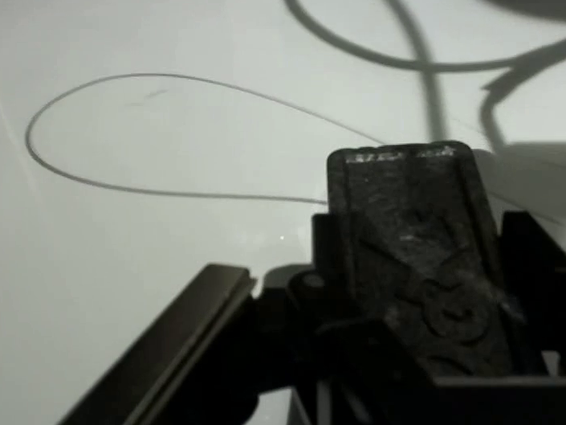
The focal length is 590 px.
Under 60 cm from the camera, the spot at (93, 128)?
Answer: yep
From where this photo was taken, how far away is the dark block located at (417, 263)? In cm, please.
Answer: I'd say 15.0 cm.
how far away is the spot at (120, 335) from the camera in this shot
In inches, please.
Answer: I'd say 7.6 in.
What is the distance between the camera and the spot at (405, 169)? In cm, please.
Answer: Maybe 17.0 cm.
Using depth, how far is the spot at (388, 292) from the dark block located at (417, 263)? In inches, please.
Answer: Somewhere around 0.5 in.
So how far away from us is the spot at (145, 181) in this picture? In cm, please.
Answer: Approximately 25.0 cm.
